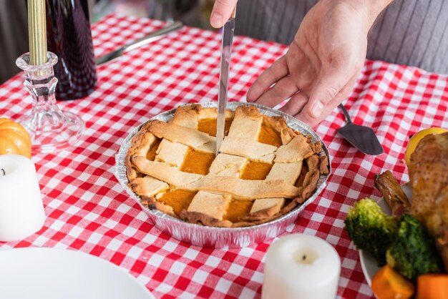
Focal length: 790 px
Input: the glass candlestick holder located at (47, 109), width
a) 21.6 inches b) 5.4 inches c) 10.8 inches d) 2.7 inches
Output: d
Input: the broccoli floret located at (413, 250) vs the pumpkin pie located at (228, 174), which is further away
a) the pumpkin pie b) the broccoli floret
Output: a
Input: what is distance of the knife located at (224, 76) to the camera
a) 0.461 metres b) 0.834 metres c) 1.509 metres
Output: b
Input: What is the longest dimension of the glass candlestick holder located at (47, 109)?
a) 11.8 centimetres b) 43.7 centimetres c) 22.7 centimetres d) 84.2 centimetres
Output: a
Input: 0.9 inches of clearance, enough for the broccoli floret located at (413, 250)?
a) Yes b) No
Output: b
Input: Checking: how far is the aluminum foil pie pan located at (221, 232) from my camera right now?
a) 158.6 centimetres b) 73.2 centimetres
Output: b
